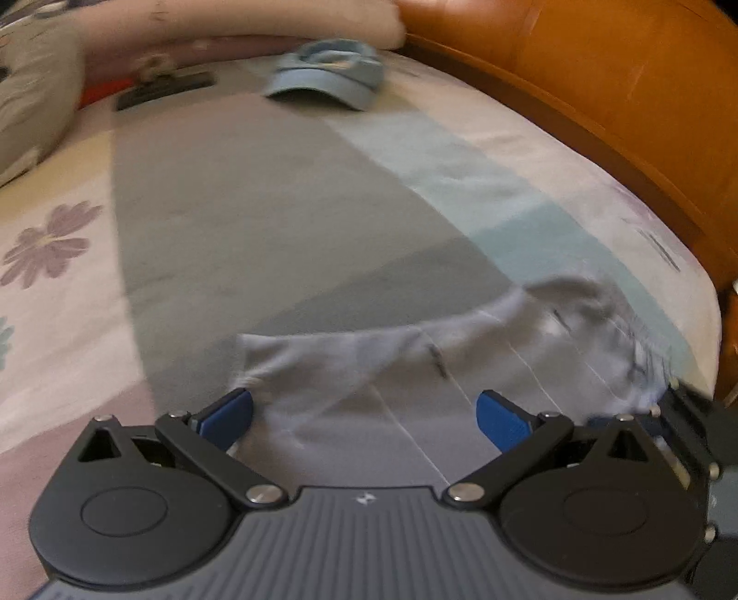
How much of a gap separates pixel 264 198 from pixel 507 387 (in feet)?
0.71

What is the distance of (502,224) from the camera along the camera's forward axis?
0.943 ft

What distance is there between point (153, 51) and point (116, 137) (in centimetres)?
29.1

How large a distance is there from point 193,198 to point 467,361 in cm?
23.1

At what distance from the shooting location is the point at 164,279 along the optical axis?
7.37 inches

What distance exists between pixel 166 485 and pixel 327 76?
473 mm

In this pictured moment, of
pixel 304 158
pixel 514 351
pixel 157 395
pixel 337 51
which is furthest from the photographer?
pixel 337 51

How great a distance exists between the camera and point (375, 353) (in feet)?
0.55

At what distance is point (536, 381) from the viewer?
0.19m

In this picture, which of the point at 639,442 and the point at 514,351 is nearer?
the point at 639,442

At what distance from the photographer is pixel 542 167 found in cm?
40.7

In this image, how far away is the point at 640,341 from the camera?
0.667 feet

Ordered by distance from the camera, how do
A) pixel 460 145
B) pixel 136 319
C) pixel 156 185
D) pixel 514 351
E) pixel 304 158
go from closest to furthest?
1. pixel 136 319
2. pixel 514 351
3. pixel 156 185
4. pixel 304 158
5. pixel 460 145

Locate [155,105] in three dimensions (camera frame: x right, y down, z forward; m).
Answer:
(-0.290, -0.282, 0.345)

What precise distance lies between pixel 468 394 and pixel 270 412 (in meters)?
0.10

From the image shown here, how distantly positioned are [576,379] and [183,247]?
277 millimetres

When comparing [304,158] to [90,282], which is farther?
[304,158]

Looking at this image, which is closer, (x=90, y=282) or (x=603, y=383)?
(x=90, y=282)

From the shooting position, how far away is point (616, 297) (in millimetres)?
215

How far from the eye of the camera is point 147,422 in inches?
5.33

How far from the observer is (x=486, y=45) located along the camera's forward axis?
589 millimetres

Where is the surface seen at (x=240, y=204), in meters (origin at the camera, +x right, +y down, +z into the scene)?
(-0.095, -0.081, 0.240)

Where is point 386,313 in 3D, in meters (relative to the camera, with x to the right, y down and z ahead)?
(0.013, 0.001, 0.201)
